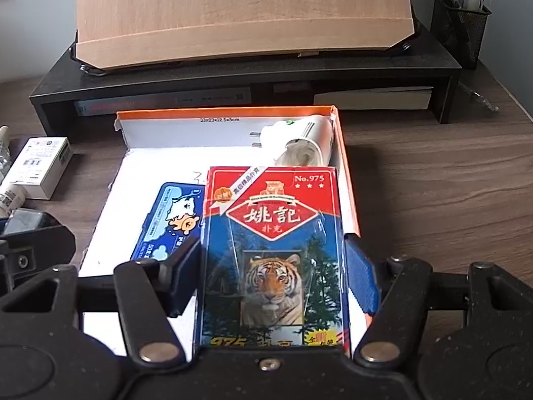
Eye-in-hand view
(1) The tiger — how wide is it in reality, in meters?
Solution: 0.020m
